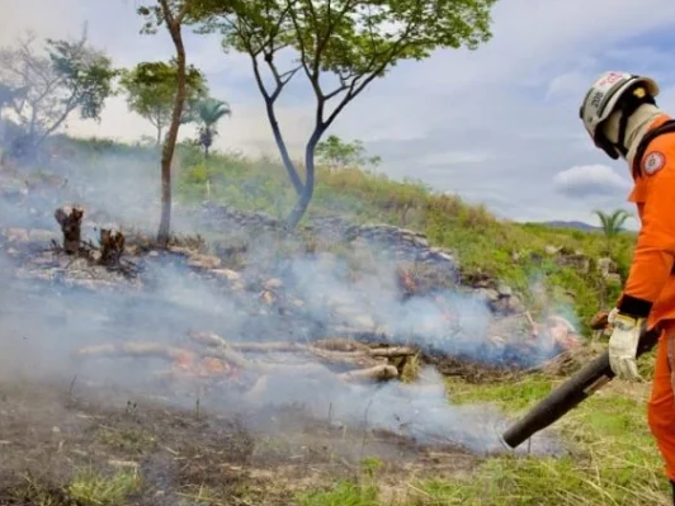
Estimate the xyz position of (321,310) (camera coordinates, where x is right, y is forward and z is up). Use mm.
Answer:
(-216, 9082, -779)

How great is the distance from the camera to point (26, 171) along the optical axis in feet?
49.7

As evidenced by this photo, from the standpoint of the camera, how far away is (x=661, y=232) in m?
2.78

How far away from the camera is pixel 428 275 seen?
12.9 m

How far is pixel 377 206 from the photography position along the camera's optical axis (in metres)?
18.6

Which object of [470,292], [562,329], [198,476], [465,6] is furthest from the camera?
[465,6]

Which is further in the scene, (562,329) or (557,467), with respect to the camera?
(562,329)

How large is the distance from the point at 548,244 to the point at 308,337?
43.8 ft

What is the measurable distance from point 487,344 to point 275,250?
5.01 meters

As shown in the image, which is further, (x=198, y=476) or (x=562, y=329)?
(x=562, y=329)

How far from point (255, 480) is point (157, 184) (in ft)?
47.9

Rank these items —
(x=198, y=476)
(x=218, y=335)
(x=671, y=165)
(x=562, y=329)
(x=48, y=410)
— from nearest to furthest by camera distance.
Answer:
(x=671, y=165) < (x=198, y=476) < (x=48, y=410) < (x=218, y=335) < (x=562, y=329)

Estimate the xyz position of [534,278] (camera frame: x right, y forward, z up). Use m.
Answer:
(4.41, 15.06, -0.58)

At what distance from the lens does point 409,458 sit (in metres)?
4.22

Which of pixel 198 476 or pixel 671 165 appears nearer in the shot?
pixel 671 165

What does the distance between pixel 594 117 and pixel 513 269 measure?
40.5 feet

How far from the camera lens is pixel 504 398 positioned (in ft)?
20.8

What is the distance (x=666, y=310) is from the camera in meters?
2.92

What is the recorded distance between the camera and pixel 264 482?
3.60 m

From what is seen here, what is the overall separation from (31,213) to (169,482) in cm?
966

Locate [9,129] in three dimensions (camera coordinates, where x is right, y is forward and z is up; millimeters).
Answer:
(-8719, 17926, 3258)

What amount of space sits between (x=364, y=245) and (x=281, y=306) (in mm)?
6258

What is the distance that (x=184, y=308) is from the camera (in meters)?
7.64
